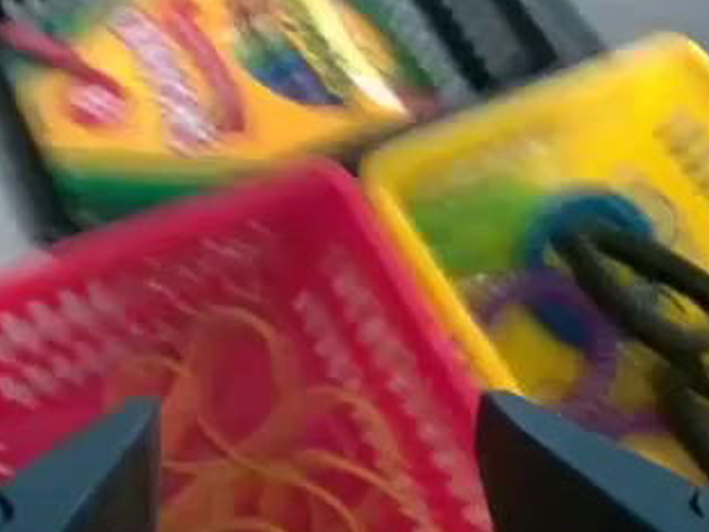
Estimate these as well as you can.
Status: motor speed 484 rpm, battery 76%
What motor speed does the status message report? 484 rpm
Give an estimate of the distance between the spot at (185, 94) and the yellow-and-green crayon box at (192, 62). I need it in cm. 1.1
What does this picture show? A blurry close-up shows a pink basket holding orange and yellowish bands, a yellow basket with colorful items beside it, a yellow-and-green box behind them, and two dark gripper fingers at the bottom edge.
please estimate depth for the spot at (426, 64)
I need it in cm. 24.3
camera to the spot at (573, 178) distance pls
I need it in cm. 24.3
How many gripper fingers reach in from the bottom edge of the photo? There are two gripper fingers.
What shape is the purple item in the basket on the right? Curved, like a ring or loop
